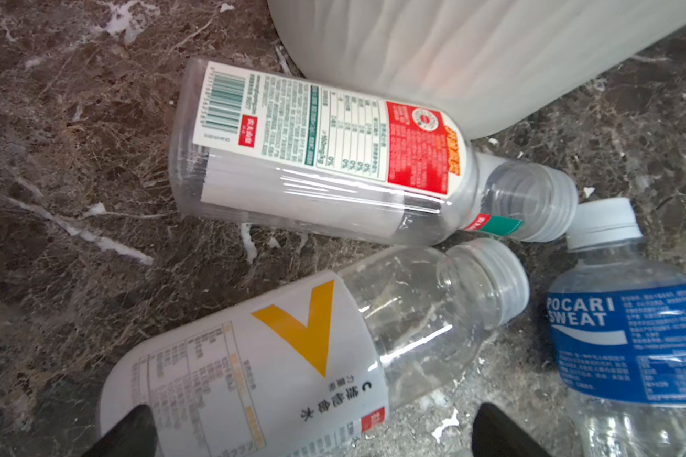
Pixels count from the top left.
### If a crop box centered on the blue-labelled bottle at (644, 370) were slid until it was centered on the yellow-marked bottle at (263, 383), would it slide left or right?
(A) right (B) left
B

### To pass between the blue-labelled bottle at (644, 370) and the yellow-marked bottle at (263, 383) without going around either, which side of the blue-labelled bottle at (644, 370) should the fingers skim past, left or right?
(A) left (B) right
A

